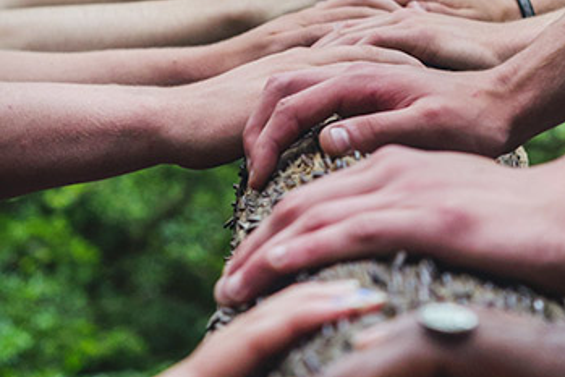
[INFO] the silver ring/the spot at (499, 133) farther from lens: The spot at (499, 133)
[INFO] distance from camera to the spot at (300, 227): 545 mm
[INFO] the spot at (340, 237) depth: 526 mm
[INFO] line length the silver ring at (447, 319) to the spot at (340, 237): 82 mm
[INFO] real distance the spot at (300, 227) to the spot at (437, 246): 64 mm
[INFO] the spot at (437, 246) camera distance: 519 mm
